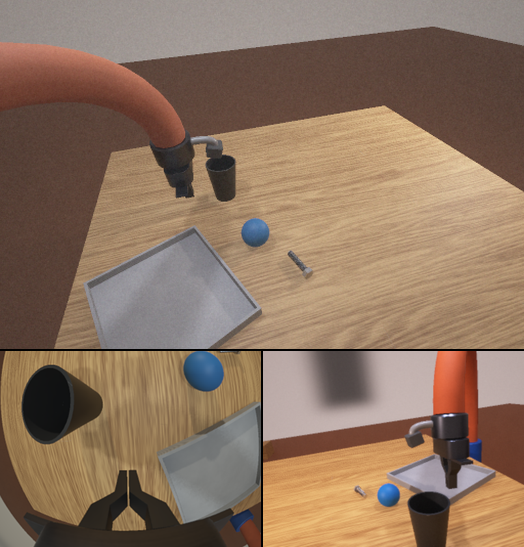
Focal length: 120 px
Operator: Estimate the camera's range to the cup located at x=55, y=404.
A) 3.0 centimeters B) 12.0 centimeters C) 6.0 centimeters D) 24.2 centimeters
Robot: B
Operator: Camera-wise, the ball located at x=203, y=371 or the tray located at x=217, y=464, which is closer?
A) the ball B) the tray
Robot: A
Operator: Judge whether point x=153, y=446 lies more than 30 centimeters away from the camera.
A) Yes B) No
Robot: B
